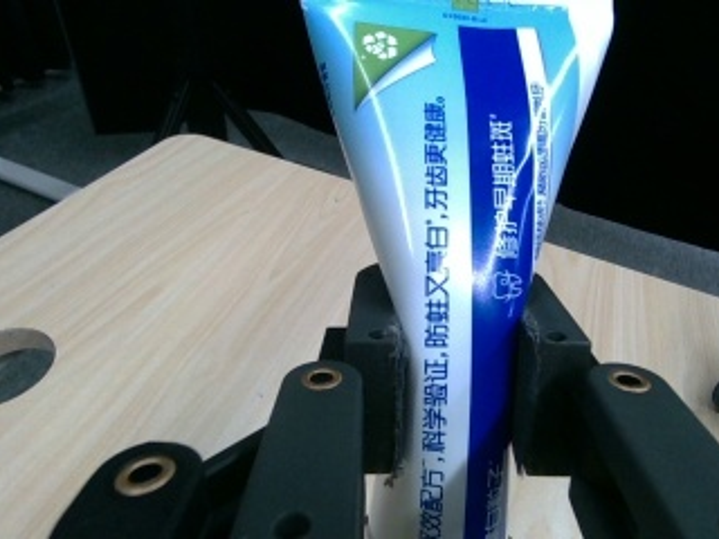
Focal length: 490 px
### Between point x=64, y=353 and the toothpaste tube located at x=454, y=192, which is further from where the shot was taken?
point x=64, y=353

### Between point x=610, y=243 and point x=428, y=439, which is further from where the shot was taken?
point x=610, y=243

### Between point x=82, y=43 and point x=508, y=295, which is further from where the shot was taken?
point x=82, y=43

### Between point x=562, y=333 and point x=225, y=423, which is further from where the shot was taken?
point x=225, y=423

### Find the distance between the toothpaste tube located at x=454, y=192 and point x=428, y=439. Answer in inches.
Close to 1.6 inches.

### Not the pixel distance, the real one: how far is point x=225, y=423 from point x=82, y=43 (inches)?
I get 53.1 inches.

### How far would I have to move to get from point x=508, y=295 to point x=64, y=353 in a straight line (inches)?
Just about 10.5 inches.

